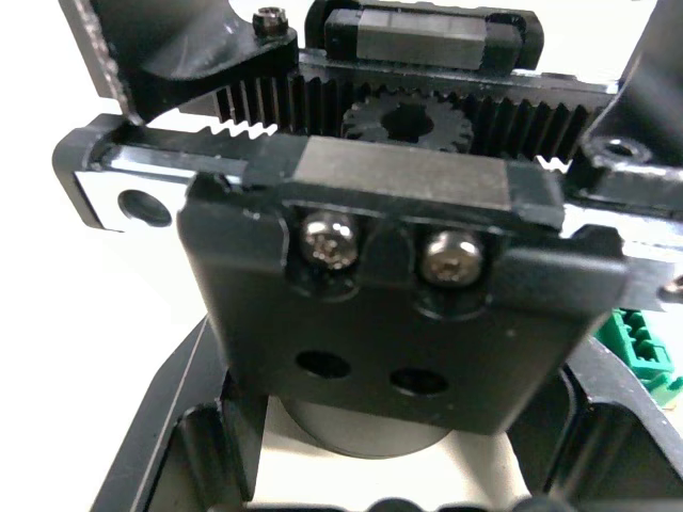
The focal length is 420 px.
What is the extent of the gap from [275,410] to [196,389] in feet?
0.105

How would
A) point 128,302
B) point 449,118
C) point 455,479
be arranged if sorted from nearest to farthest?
1. point 449,118
2. point 455,479
3. point 128,302

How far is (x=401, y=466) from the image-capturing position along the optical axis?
8.4 centimetres

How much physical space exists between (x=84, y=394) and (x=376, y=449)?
64mm

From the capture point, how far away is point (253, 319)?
1.96 inches

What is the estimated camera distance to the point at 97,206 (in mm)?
55

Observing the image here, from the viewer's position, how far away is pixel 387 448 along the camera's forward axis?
80 millimetres

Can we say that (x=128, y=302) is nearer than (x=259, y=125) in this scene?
No

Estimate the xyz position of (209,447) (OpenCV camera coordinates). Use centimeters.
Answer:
(-1.9, 2.9, 6.2)

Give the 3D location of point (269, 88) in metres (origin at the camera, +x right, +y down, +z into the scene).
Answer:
(-0.011, -0.025, 0.064)

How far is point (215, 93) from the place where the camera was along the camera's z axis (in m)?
0.061

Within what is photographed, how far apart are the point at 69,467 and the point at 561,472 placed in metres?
0.090

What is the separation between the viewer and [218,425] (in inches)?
2.37

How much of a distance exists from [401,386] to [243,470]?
0.103 feet

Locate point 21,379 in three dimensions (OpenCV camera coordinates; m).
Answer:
(-0.071, 0.029, 0.093)

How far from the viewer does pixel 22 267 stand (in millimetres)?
114

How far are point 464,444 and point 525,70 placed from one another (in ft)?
0.237

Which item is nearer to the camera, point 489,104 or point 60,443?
point 489,104

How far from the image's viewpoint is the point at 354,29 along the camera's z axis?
0.203 feet

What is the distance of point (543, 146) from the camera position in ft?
0.212

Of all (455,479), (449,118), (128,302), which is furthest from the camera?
(128,302)

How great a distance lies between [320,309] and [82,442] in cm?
7.1

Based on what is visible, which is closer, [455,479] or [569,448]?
[569,448]
